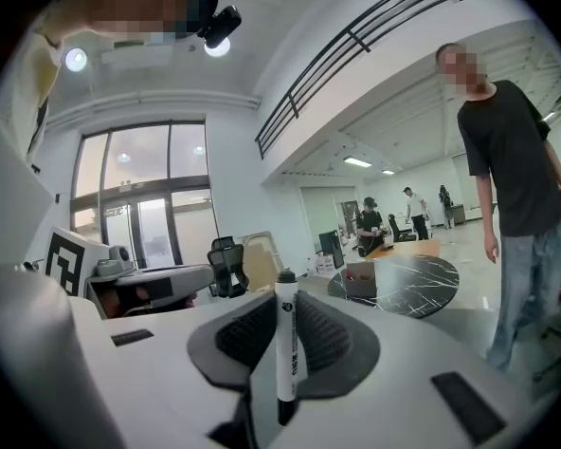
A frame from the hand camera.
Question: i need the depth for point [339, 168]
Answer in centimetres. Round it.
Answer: 452 cm

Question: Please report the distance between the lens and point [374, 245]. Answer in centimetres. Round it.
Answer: 244 cm

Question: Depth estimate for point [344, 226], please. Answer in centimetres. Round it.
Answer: 562 cm

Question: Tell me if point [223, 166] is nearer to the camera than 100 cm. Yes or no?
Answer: No

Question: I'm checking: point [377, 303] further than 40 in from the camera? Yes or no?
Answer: No

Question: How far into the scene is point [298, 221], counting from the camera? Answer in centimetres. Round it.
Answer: 431 cm

